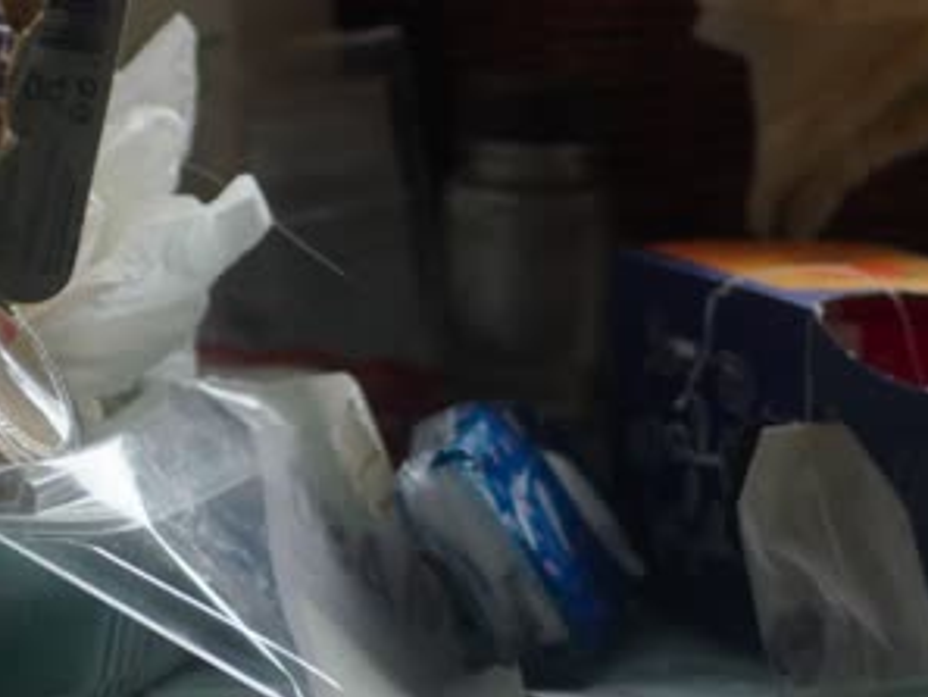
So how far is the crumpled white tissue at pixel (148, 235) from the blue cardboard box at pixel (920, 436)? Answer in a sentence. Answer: The straight-line distance between the crumpled white tissue at pixel (148, 235) and the blue cardboard box at pixel (920, 436) is 19.4 centimeters.
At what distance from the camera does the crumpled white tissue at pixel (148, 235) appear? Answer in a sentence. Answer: The distance between the camera and the crumpled white tissue at pixel (148, 235) comes out to 90.5 centimeters.
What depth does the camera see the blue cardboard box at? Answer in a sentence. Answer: The range from the camera to the blue cardboard box is 89.3 centimeters.
